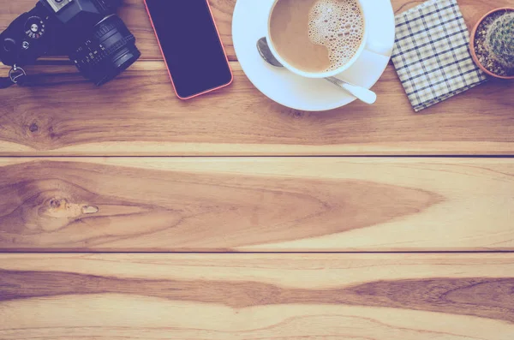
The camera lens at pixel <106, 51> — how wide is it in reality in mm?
Around 65 millimeters, I'd say.

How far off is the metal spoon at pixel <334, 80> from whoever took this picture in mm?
651 millimeters, roughly.

